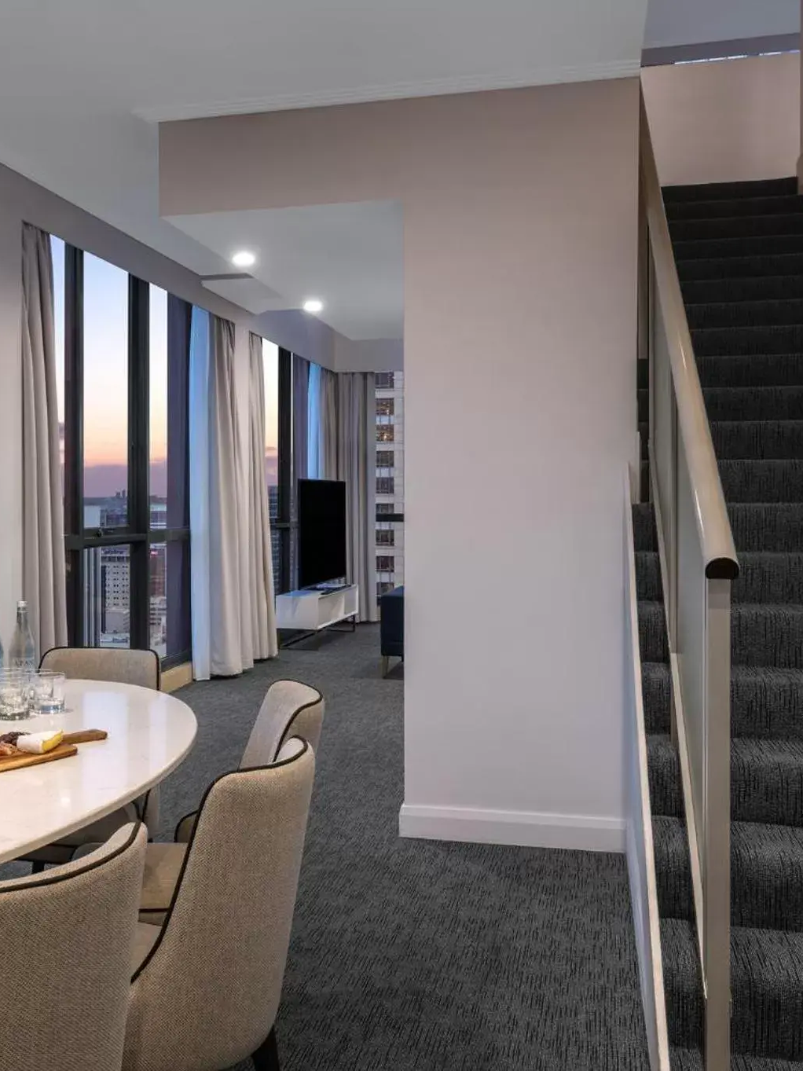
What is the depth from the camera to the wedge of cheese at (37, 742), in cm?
195.9
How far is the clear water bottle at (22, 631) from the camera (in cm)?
233.6
